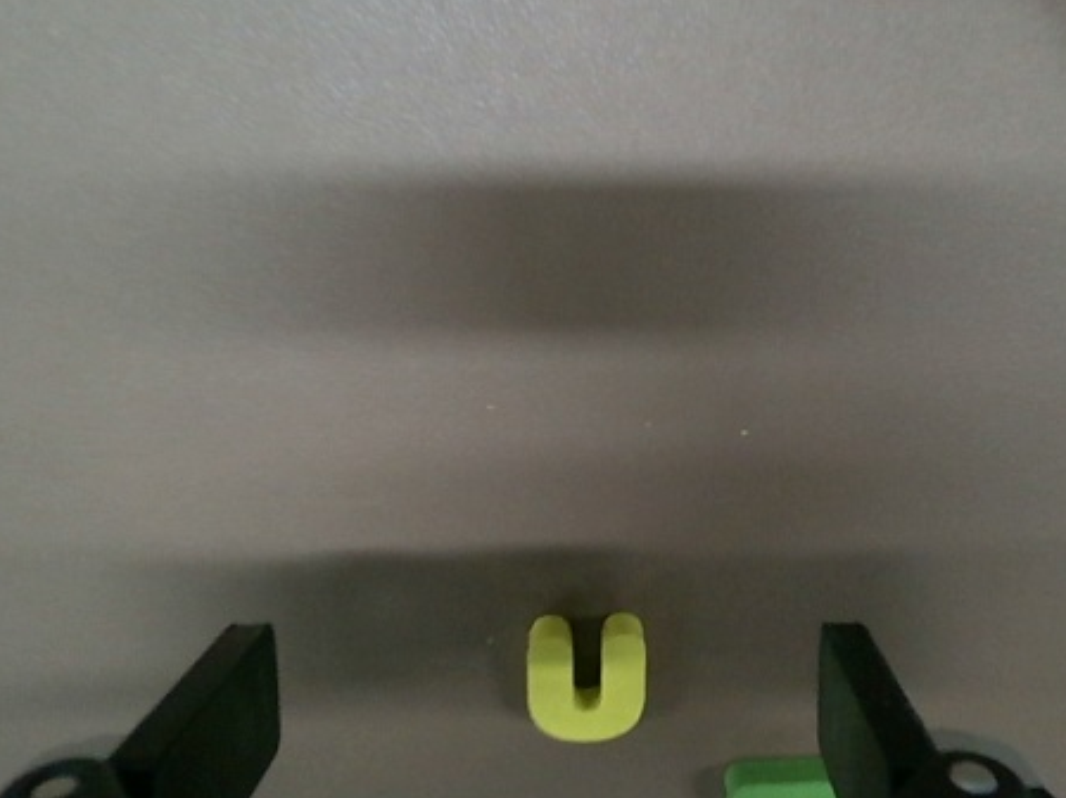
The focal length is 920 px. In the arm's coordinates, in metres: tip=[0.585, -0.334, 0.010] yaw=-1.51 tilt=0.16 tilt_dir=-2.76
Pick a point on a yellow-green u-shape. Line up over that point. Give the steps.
Yellow-green u-shape: at (570, 713)
Going straight down, the gripper lands at: (551, 583)
Offset right in the image ≈ 0.003 m
Offset up in the image ≈ -0.024 m
Image right, in the arm's axes = (cos(yaw), sin(yaw)) = (cos(-1.51), sin(-1.51)) = (0.061, -0.998)
Image up, in the arm's axes = (-sin(yaw), cos(yaw)) = (0.998, 0.061)
Move = offset right × image right + offset up × image up = 0.003 × (0.061, -0.998) + (-0.024) × (0.998, 0.061) = (-0.024, -0.004) m
Goal = tip + move = (0.585, -0.334) + (-0.024, -0.004) = (0.561, -0.338) m
Length of the move = √((-0.024)² + (-0.004)²) = 0.024 m
Lined up to begin with (within 0.02 m)? 0.024 ≥ 0.02, so no
